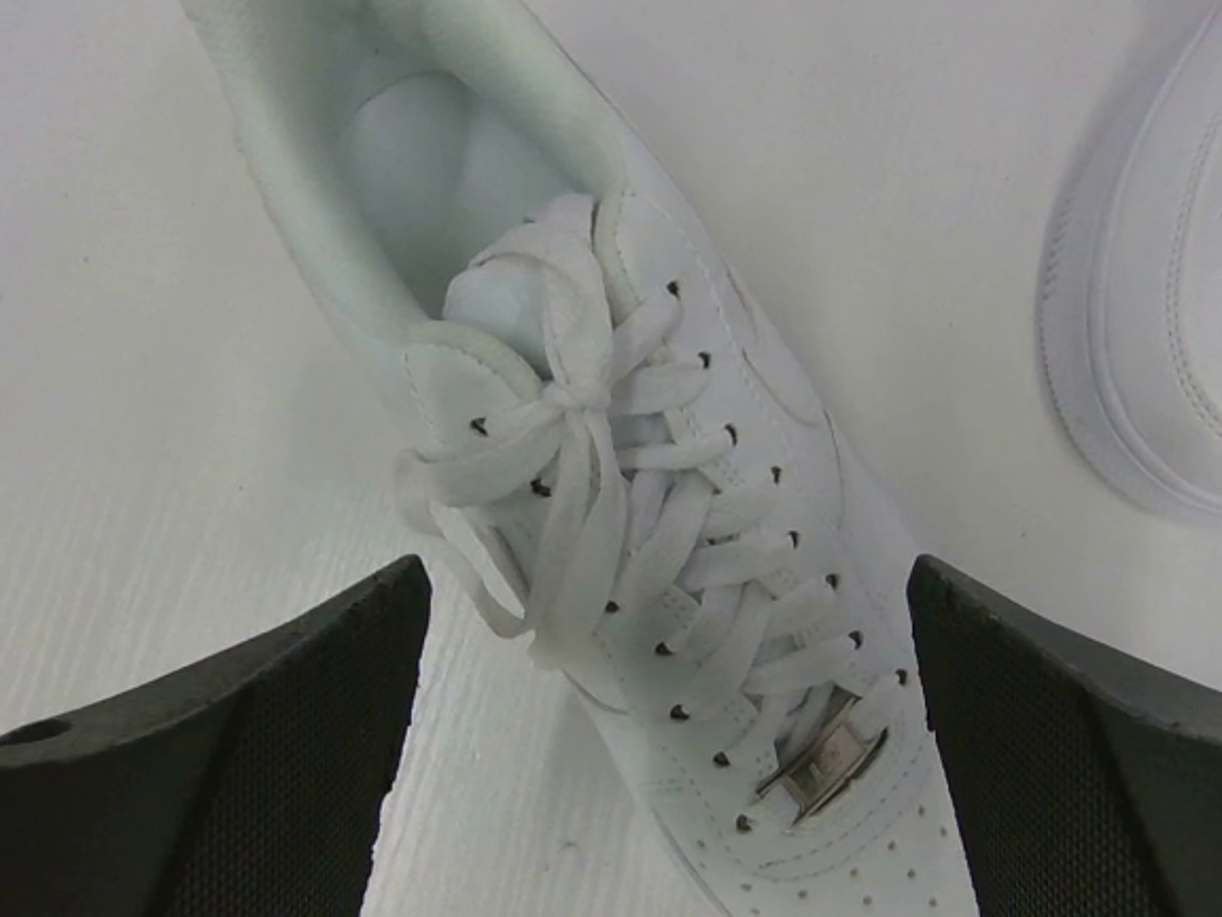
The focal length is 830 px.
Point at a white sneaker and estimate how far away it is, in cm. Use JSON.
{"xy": [1199, 302], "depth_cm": 20.5}
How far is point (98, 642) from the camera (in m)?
0.221
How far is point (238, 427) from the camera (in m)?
0.233
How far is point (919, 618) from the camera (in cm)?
14.2
